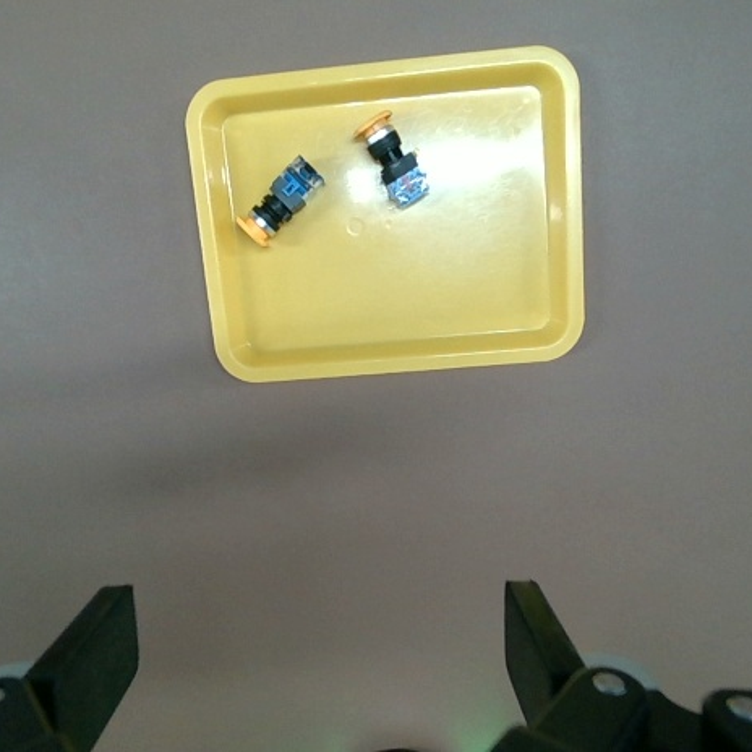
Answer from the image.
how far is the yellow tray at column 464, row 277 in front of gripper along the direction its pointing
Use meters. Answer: Estimated 0.424 meters.
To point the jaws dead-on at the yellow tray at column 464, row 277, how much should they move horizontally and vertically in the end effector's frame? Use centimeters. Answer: The gripper should go 10.8 centimeters right and 9.2 centimeters up.
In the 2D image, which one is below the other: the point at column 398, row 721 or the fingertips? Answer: The point at column 398, row 721 appears below the fingertips in the 2D image.
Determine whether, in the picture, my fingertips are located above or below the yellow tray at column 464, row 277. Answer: The fingertips appear below the yellow tray at column 464, row 277 in the picture.
